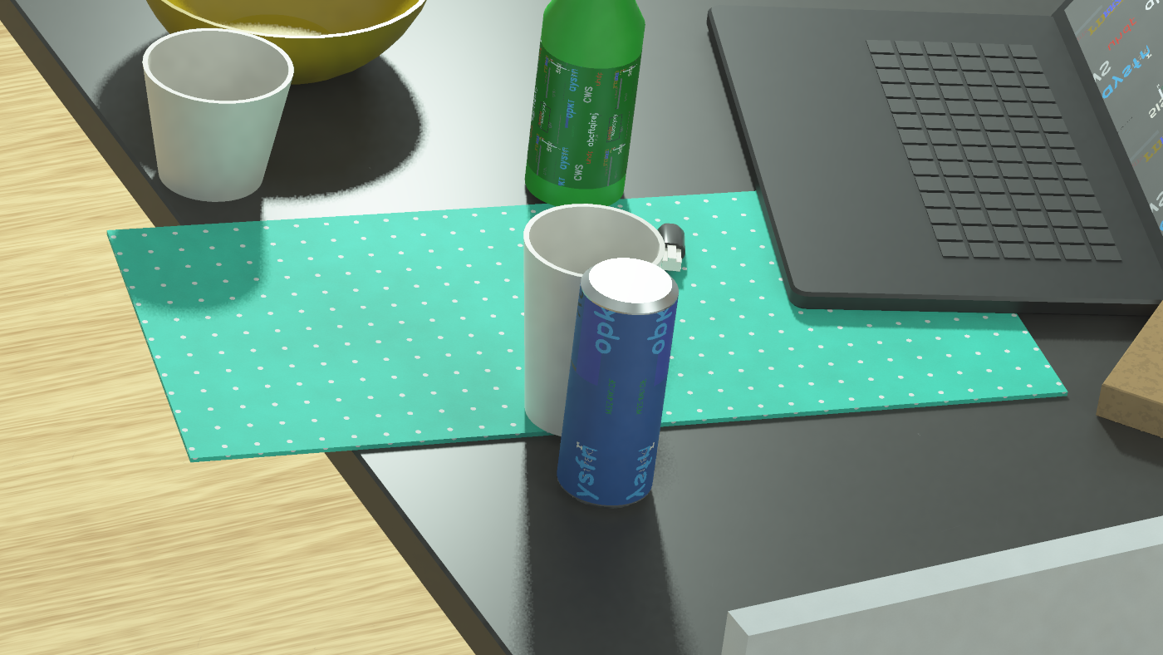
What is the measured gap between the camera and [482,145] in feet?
9.065

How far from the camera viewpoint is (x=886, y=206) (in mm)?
2722

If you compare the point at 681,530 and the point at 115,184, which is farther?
the point at 115,184

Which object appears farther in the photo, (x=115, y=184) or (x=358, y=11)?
(x=115, y=184)

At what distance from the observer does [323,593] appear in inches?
145.94

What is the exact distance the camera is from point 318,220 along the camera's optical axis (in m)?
2.662

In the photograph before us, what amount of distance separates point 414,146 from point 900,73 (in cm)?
33.0

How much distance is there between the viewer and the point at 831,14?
9.588ft

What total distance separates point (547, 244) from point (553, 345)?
6.2 centimetres

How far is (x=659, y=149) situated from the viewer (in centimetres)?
278.2

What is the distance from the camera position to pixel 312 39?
8.945ft

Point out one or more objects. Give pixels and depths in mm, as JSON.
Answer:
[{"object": "plug", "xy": [672, 246], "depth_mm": 2657}, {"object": "can", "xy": [617, 382], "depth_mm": 2397}]

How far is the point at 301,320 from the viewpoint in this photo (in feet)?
8.427

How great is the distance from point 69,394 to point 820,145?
1.296m

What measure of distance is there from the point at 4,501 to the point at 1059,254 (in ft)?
4.390

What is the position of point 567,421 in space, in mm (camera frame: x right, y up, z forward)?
(-7, -51, 2431)

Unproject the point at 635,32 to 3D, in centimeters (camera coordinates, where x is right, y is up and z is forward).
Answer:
(3.2, 17.5, 265.4)

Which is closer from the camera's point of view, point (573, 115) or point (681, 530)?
point (681, 530)
